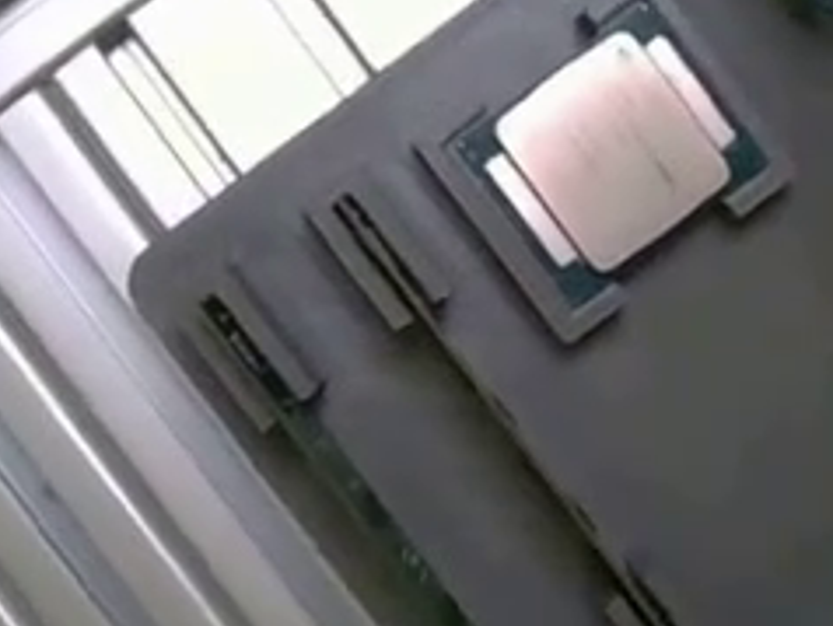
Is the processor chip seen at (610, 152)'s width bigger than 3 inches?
nope
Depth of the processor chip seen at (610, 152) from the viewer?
30.2 centimetres
